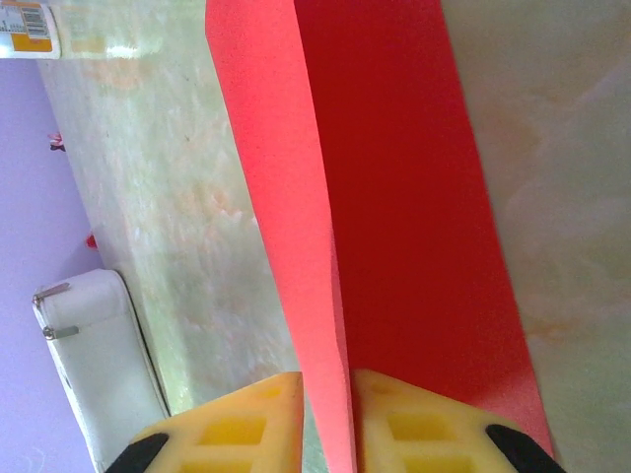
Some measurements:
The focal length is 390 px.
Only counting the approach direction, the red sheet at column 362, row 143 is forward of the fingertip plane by 3.0 centimeters.
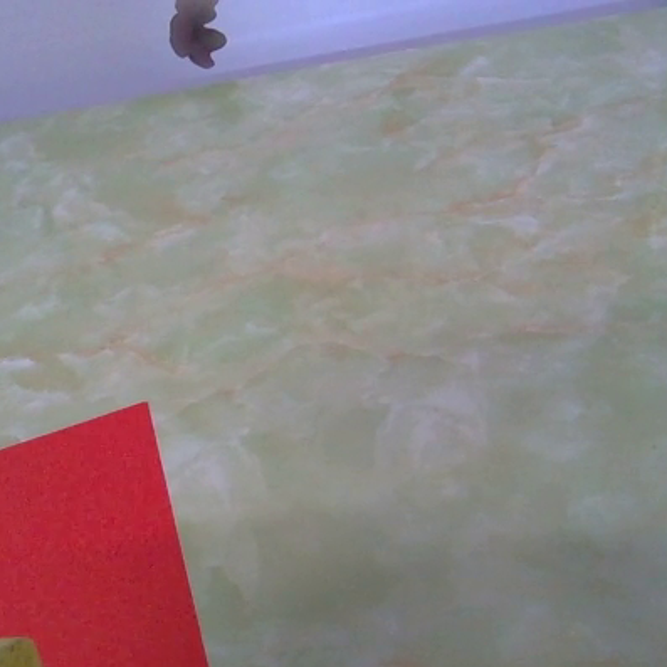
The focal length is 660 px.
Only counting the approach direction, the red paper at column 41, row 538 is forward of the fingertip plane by 8.8 centimeters.
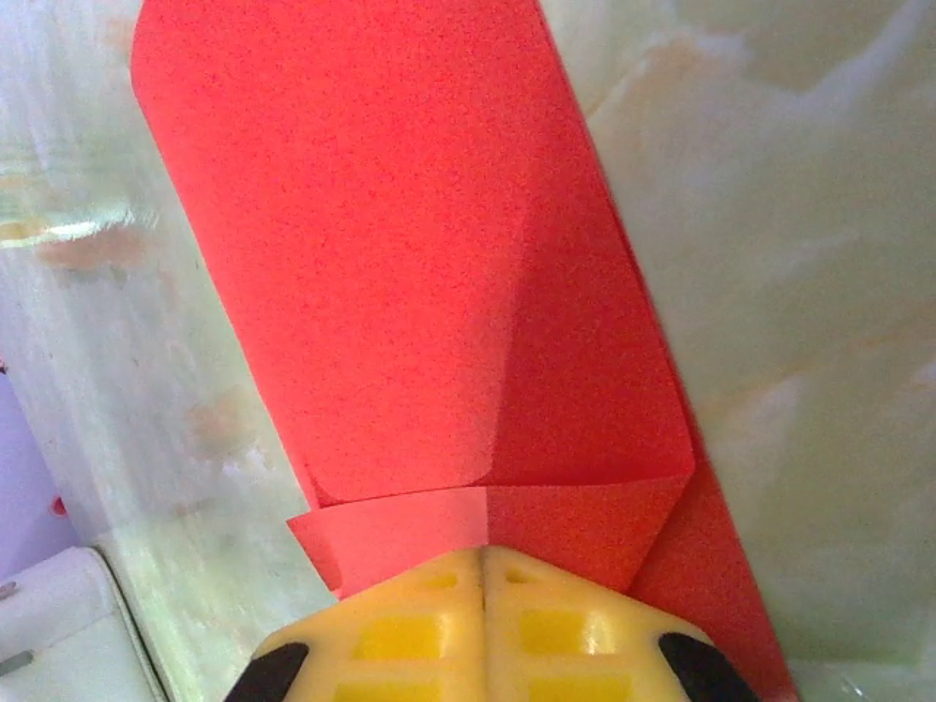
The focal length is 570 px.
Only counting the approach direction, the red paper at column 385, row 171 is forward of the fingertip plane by 1.6 centimeters.
